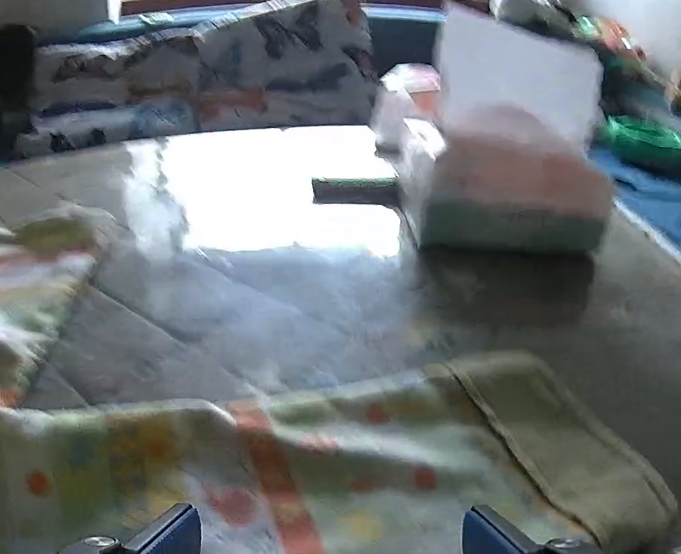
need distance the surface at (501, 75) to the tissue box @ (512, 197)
Somewhere around 0.09 m.

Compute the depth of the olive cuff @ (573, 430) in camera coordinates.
It's 0.19 m away.

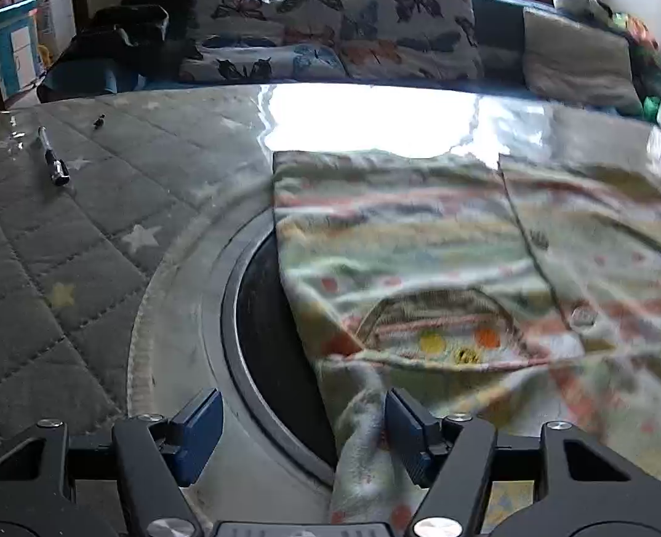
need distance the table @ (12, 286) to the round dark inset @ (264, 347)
Somewhere around 0.15 m.

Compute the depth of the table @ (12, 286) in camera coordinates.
It's 0.22 m away.

